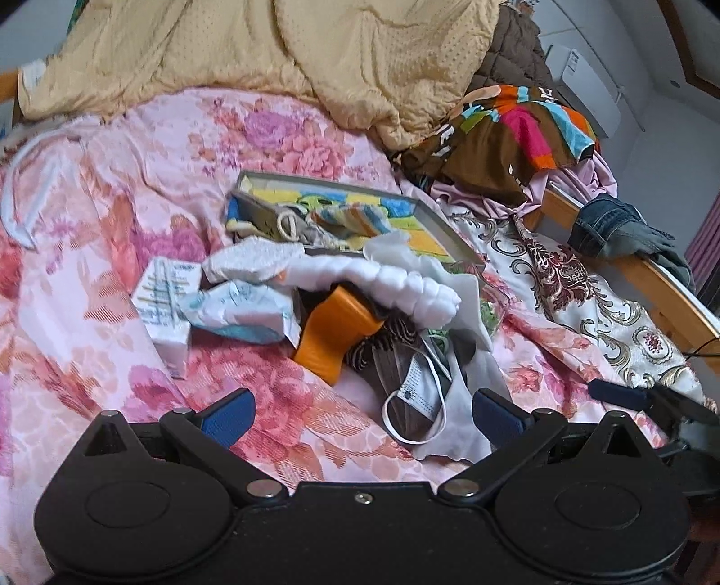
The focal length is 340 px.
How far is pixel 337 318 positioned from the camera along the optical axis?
23.6cm

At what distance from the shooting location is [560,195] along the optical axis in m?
0.648

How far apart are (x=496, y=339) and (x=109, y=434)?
413 millimetres

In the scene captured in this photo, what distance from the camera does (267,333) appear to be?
0.760 ft

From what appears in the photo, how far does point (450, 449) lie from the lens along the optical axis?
0.230 m

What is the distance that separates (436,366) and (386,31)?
1063 mm

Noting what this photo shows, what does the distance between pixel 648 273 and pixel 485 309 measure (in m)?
0.419

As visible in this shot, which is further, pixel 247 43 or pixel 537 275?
pixel 247 43

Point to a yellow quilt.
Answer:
[270,54]

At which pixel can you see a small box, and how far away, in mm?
[167,311], 215 mm

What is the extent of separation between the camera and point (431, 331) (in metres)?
0.250

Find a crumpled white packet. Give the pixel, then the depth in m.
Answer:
[243, 306], 0.227 m

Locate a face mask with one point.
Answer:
[416,398]

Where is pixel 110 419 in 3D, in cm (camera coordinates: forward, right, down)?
(7.2, -7.2, 3.1)

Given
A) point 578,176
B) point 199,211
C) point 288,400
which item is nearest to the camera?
point 288,400

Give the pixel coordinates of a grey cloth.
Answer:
(468,432)

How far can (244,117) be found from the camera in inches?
22.73

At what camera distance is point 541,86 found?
763 millimetres

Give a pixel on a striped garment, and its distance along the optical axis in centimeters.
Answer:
(518,126), 62.6 centimeters

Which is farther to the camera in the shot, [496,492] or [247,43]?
[247,43]

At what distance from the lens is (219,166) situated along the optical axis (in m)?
0.520

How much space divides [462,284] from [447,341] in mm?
50

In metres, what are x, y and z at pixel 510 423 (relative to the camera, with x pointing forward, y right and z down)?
(0.107, 0.052, 0.040)
